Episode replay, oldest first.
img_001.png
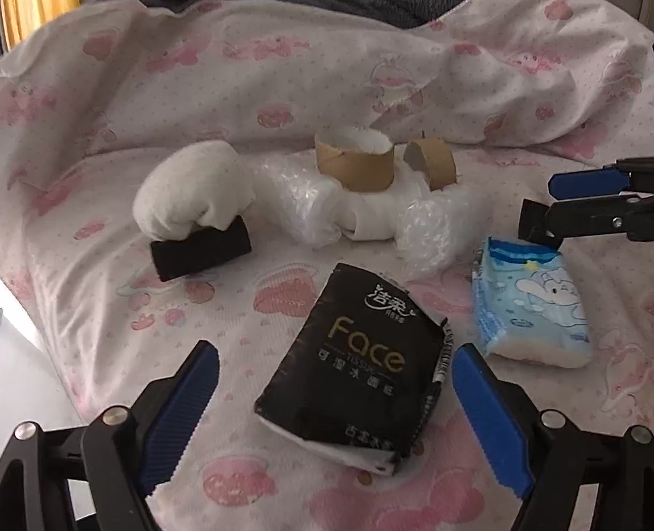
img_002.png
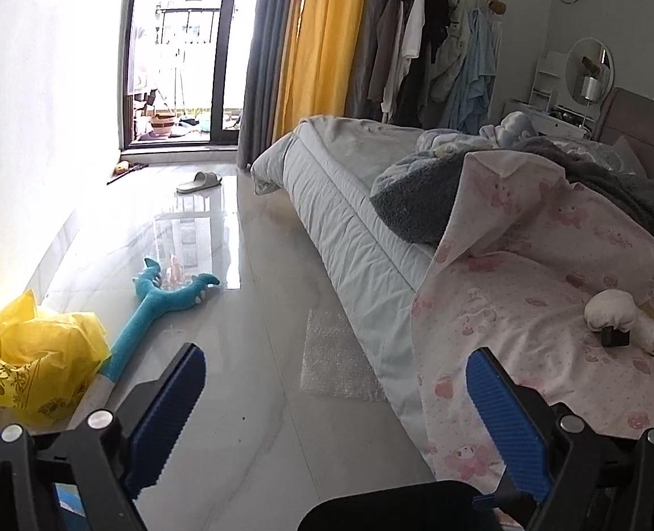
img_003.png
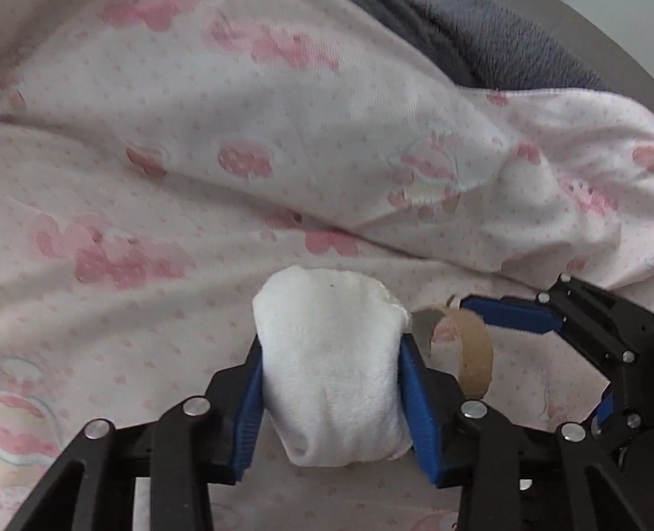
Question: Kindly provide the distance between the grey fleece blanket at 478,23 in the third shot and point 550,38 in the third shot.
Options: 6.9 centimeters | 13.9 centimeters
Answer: 6.9 centimeters

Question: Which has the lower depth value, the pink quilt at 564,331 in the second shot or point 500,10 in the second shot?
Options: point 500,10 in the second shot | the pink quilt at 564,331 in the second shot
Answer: the pink quilt at 564,331 in the second shot

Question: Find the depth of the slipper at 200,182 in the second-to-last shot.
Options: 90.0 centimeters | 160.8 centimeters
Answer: 160.8 centimeters

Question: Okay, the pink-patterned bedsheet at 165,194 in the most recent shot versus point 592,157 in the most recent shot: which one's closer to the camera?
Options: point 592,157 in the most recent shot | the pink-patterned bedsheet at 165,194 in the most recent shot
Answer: the pink-patterned bedsheet at 165,194 in the most recent shot

